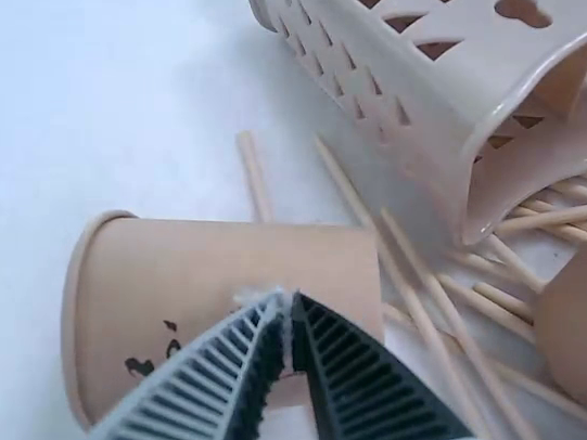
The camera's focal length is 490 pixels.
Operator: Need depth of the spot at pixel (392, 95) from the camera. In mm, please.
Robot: 143 mm
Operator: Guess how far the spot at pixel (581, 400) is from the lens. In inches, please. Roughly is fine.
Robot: 6 in
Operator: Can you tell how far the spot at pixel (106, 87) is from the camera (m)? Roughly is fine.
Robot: 0.23 m
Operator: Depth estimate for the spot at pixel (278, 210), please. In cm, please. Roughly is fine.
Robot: 19 cm
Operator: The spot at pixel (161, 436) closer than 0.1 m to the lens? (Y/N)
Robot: Y
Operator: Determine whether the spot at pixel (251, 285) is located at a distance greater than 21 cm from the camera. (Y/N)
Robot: N
